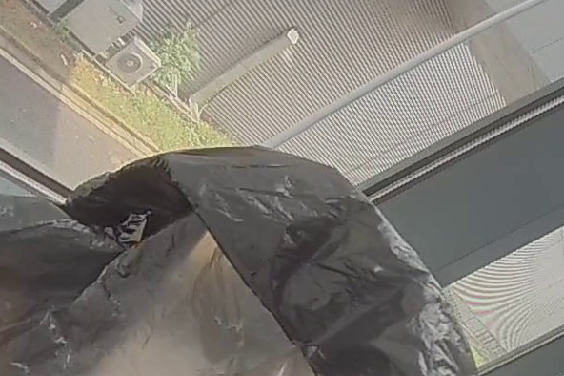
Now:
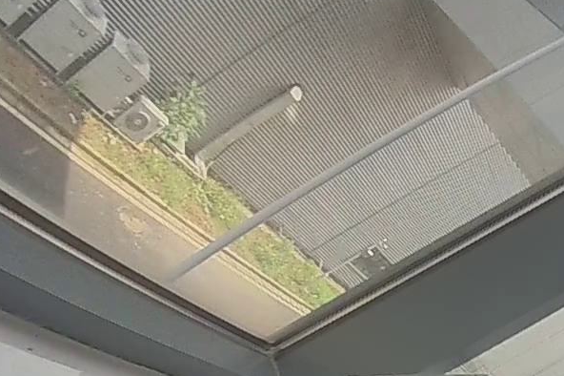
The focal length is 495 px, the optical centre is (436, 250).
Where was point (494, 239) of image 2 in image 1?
[463, 162]
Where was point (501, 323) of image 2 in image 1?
[465, 254]
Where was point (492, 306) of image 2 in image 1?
[456, 235]
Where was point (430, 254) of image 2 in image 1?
[392, 177]
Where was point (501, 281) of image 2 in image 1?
[468, 207]
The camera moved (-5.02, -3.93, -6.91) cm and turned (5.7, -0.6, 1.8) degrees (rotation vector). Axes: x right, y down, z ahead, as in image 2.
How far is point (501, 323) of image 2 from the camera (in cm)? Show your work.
In image 1: (465, 254)
Lens distortion: small
Corrected for the turn = (465, 254) rotated by (-5.7, 0.6, -1.8) degrees = (471, 302)
Parallax in x = 471 - 501 = -30 px
Pixels from centre = 471 - 436 = 35 px
Depth = (focal length * move right - pixels from centre * move ahead) / parallax = (495 * (-5.02) - 35 * (-6.91)) / (-30) = (-2484.9 - (-241.85)) / (-30) = -2243.05 / (-30) = 74.8 cm
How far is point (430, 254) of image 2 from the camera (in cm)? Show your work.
In image 1: (392, 177)
Lens distortion: small
Corrected for the turn = (392, 177) rotated by (-5.7, 0.6, -1.8) degrees = (396, 228)
Parallax in x = 396 - 430 = -34 px
Pixels from centre = 396 - 436 = -40 px
Depth = (focal length * move right - pixels from centre * move ahead) / parallax = (495 * (-5.02) - (-40) * (-6.91)) / (-34) = (-2484.9 - 276.4) / (-34) = -2761.3 / (-34) = 81.2 cm
